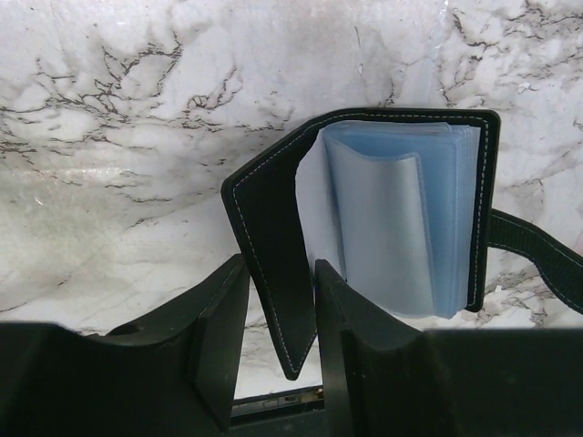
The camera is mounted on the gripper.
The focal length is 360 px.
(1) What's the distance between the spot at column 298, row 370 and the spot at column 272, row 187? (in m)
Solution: Around 0.090 m, point to point.
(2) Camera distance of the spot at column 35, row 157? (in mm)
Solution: The spot at column 35, row 157 sits about 153 mm away.
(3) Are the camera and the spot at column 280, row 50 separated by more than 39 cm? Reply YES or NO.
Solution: NO
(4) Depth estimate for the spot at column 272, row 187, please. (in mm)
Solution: Approximately 138 mm.
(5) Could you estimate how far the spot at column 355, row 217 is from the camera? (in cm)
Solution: I'd say 16.3 cm.
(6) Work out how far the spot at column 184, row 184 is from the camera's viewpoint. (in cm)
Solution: The spot at column 184, row 184 sits about 17.4 cm away.
